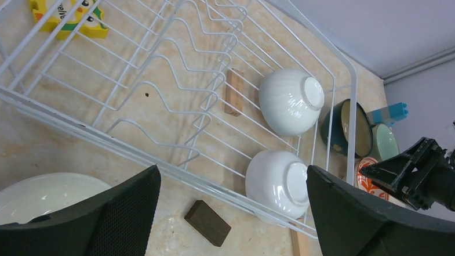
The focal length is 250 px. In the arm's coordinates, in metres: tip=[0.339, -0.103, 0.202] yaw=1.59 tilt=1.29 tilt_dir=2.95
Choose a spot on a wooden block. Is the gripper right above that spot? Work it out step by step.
Wooden block: at (203, 217)
Where the gripper would land: (139, 200)
Error right in the image ~ 0.078 m
Error up in the image ~ -0.017 m
Image right, in the arm's axes = (cos(yaw), sin(yaw)) = (cos(1.59), sin(1.59)) = (-0.019, 1.000)
Image up, in the arm's axes = (-sin(yaw), cos(yaw)) = (-1.000, -0.019)
Move = error right * image right + error up * image up = 0.078 * (-0.019, 1.000) + (-0.017) * (-1.000, -0.019) = (0.016, 0.078) m
Target = tip + move = (0.339, -0.103) + (0.016, 0.078) = (0.355, -0.025) m
Distance to move = sqrt(0.016**2 + 0.078**2) = 0.080 m
Lined up (within 0.02 m)? 0.080 >= 0.02, so no
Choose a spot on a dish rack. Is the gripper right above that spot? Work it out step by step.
Dish rack: at (126, 89)
Where the gripper would land: (139, 200)
Error right in the image ~ -0.035 m
Error up in the image ~ 0.131 m
Image right, in the arm's axes = (cos(yaw), sin(yaw)) = (cos(1.59), sin(1.59)) = (-0.019, 1.000)
Image up, in the arm's axes = (-sin(yaw), cos(yaw)) = (-1.000, -0.019)
Move = error right * image right + error up * image up = -0.035 * (-0.019, 1.000) + 0.131 * (-1.000, -0.019) = (-0.130, -0.037) m
Target = tip + move = (0.339, -0.103) + (-0.130, -0.037) = (0.209, -0.140) m
Distance to move = sqrt((-0.130)**2 + (-0.037)**2) = 0.135 m
Lined up (within 0.02 m)? 0.135 >= 0.02, so no
